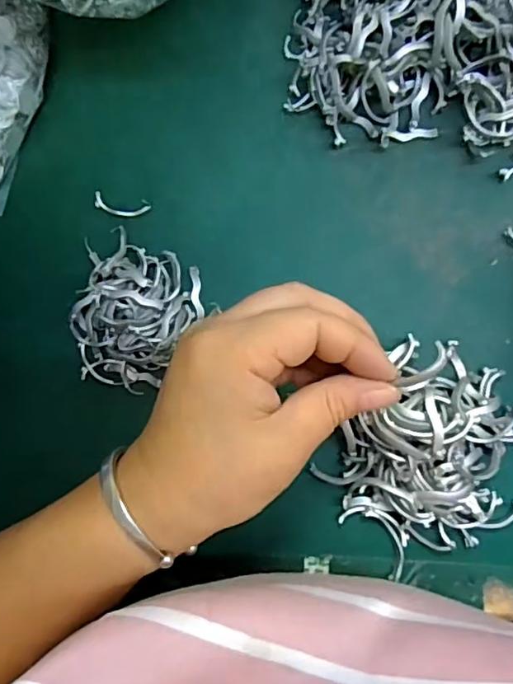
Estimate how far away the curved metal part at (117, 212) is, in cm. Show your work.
Edges: (94, 198), (149, 211)
Real span ≈ 3.2 cm
Span in the image = √((149 - 94)² + (211 - 198)²) = 57 px
Focal length ≈ 550 px
Distance = focal length × real span / span in the image = 550 × 3.2 / 57 = 30.9 cm
